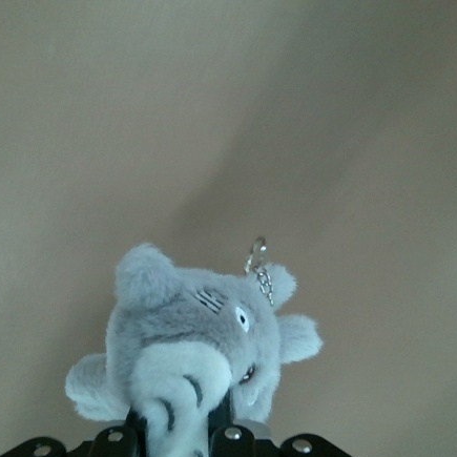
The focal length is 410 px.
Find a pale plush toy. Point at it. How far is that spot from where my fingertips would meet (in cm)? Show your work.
Where the fingertips would meet: at (183, 401), depth ≈ 16.4 cm
Pale plush toy: at (194, 335), depth ≈ 13.7 cm
Forward = object depth - fingertip depth = 13.7 - 16.4 = -2.7 cm
Right of the fingertips ≈ 0.6 cm
Down from the fingertips ≈ -3.2 cm
Total distance = √(forward² + right² + down²) = √((-2.7)² + 0.6² + (-3.2)²) = 4.2 cm
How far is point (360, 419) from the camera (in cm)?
40.3
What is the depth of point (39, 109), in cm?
27.1
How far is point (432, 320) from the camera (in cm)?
37.2
